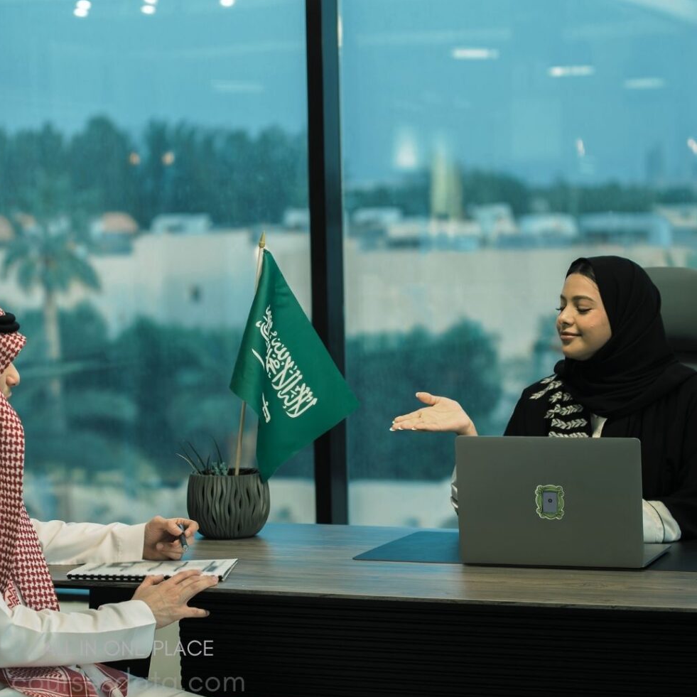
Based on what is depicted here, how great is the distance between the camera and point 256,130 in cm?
417

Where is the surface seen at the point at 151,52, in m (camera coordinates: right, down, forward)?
(-0.76, -1.14, 4.27)

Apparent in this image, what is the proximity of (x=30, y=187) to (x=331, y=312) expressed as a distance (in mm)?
1385

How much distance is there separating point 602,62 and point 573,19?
0.18m

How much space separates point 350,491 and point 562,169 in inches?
55.1

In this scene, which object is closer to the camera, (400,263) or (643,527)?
(643,527)

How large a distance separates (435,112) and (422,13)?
14.0 inches

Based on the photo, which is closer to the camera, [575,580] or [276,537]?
[575,580]

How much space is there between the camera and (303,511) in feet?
13.8

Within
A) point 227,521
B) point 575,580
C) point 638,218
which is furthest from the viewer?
point 638,218

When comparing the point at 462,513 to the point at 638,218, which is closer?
the point at 462,513

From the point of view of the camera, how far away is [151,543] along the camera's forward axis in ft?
8.08

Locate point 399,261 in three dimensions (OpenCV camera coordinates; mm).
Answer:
(184, -312, 4000)

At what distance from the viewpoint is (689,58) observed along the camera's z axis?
3.67 m

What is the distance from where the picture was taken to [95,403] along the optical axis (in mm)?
4457

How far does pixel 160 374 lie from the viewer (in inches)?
172

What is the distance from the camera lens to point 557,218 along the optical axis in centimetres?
384

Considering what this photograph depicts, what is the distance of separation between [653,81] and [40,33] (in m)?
2.38

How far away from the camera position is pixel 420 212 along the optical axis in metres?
3.97

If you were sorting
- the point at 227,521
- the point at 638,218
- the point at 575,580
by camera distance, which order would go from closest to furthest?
1. the point at 575,580
2. the point at 227,521
3. the point at 638,218

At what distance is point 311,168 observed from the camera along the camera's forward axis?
3.96 meters

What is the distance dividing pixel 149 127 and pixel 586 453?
2690 mm

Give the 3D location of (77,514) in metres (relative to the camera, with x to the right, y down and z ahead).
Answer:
(-1.11, 0.68, 4.55)
